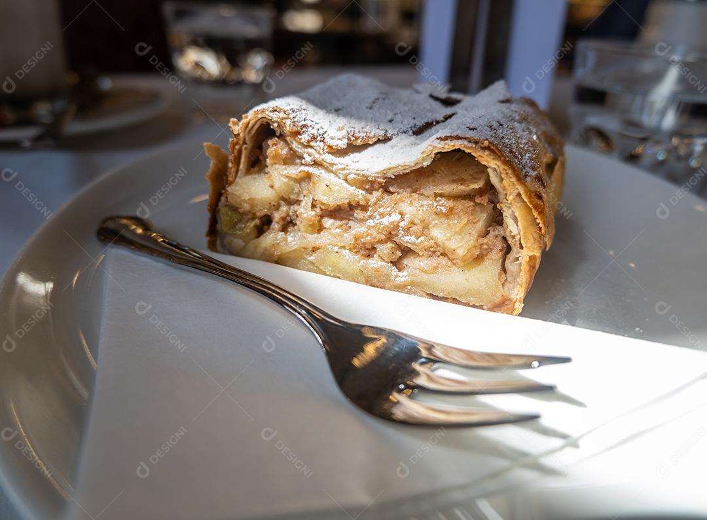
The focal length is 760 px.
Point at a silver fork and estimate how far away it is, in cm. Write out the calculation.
Pixel: (359, 347)
Opposite edges: (101, 227), (536, 418)
Apparent size = √((536 − 101)² + (418 − 227)²) = 475 px
Real size ≈ 12.2 cm
Distance from the camera = focal length × real size / apparent size = 760 × 12.2 / 475 = 19.5 cm
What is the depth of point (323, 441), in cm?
17.2
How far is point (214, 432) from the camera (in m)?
0.171
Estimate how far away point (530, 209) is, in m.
0.227
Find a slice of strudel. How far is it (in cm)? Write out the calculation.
Pixel: (392, 187)
Opposite edges: (209, 176), (556, 202)
Apparent size = √((556 − 209)² + (202 − 176)²) = 348 px
Real size ≈ 11.1 cm
Distance from the camera = focal length × real size / apparent size = 760 × 11.1 / 348 = 24.2 cm
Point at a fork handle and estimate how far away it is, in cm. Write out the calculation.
Pixel: (205, 263)
Opposite edges: (104, 221), (337, 323)
Apparent size = √((337 − 104)² + (323 − 221)²) = 254 px
Real size ≈ 7.8 cm
Distance from the camera = focal length × real size / apparent size = 760 × 7.8 / 254 = 23.3 cm
